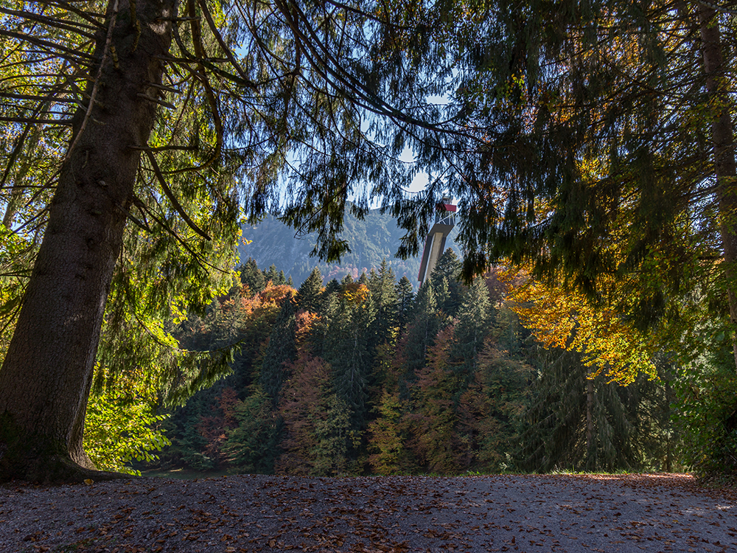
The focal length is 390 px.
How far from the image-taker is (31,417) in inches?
119

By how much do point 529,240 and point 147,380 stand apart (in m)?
5.52

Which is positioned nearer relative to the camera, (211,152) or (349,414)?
(211,152)

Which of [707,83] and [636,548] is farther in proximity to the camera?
[707,83]

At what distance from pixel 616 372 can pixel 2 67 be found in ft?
33.6

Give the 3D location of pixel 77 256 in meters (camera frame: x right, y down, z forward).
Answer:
(-2.47, -0.17, 3.29)

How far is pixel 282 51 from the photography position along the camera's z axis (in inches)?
192

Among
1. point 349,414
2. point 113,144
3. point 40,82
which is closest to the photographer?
point 113,144

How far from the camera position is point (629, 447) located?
11734 mm

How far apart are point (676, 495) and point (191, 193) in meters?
7.38

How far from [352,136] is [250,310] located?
1386 inches

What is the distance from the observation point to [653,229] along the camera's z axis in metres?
4.75

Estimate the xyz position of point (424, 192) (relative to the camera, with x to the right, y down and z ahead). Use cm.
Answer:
(66, -98, 457)

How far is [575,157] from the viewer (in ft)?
12.8

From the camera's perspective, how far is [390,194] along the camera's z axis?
473cm

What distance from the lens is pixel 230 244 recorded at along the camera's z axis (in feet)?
18.1

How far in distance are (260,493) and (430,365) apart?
21.0 metres

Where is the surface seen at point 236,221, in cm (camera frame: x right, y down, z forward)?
(-180, -75, 528)

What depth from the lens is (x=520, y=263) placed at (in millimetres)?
4797

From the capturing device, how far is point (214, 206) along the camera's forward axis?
517 cm

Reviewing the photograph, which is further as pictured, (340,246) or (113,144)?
(340,246)

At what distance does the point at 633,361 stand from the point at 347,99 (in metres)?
7.22

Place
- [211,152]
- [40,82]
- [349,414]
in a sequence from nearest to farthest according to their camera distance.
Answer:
[211,152] → [40,82] → [349,414]
